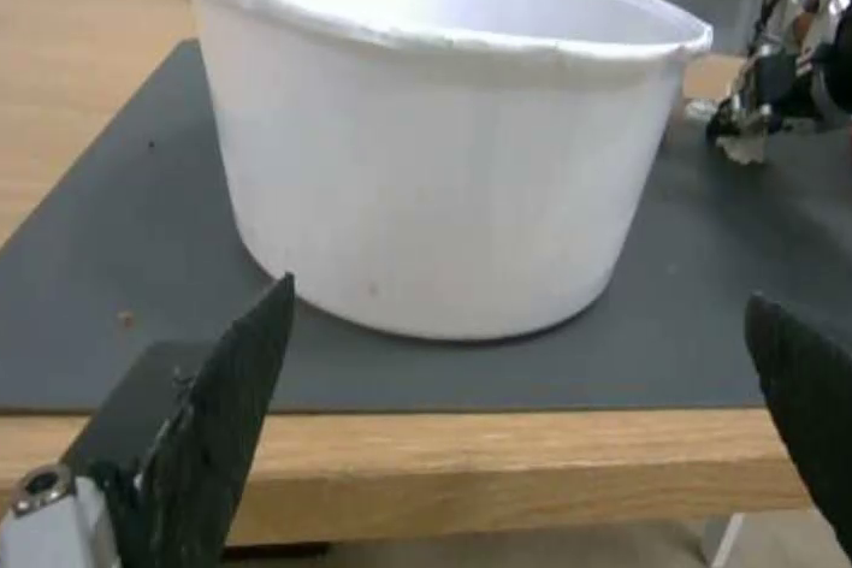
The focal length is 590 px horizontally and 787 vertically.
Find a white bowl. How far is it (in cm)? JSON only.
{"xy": [443, 113], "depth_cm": 18.9}
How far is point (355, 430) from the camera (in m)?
0.211
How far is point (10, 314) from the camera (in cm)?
21.6
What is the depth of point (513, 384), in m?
0.238
